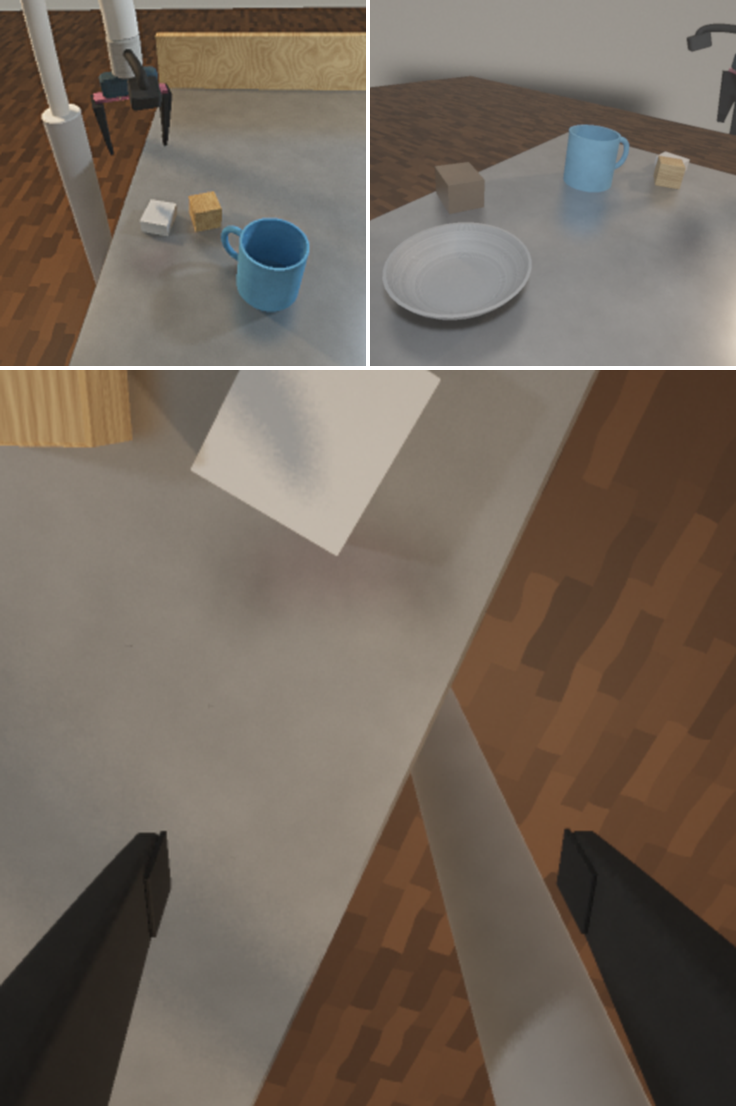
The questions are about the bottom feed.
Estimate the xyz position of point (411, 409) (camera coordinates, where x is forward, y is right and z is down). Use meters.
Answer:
(0.186, 0.011, -0.085)

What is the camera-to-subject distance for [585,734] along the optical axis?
4.139 feet

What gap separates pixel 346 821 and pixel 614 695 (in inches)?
41.78

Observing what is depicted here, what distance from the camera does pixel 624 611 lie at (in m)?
1.175

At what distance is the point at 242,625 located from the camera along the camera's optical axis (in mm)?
232

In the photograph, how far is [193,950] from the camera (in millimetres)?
285

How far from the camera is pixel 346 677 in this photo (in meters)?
0.242

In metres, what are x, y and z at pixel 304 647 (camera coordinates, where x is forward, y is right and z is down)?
(0.237, -0.021, -0.030)

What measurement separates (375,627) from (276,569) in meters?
0.037

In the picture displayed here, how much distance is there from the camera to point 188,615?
0.230 m

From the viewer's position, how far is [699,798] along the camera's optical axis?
1330 mm

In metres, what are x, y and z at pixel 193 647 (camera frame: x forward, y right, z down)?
(0.234, -0.057, -0.029)

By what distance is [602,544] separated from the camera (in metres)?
1.127

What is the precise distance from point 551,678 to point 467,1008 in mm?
711

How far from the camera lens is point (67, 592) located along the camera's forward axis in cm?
22.4
